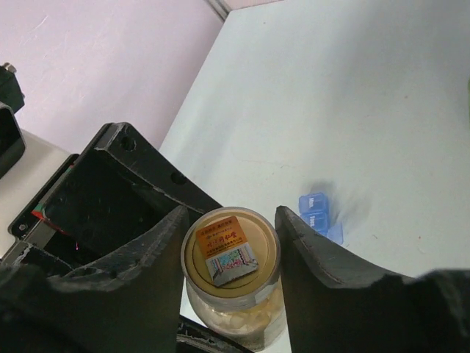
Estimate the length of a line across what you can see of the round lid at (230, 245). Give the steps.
Actual size ≈ 3.6 cm
Edges: (230, 207), (230, 298)
Apparent size = 298 − 207 = 91 px
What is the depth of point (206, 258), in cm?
12.3
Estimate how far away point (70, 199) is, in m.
0.152
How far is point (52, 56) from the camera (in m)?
0.629
